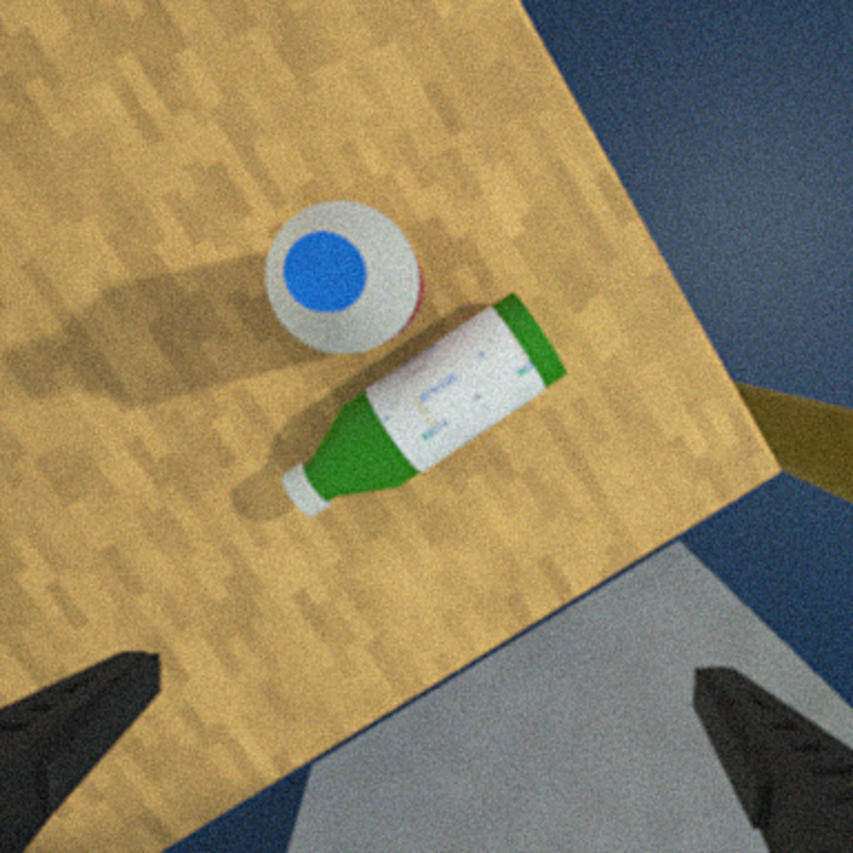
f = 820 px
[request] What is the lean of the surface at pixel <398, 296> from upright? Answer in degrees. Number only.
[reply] 28
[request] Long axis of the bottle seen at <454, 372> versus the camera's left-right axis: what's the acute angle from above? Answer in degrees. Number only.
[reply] 34
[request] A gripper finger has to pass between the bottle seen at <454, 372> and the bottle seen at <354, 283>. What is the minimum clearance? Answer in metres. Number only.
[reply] 0.016
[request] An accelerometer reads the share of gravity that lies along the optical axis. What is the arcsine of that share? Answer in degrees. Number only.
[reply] 82
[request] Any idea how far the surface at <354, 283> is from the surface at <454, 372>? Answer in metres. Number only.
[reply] 0.143
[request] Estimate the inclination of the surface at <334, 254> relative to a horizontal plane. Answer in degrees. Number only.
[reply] 0
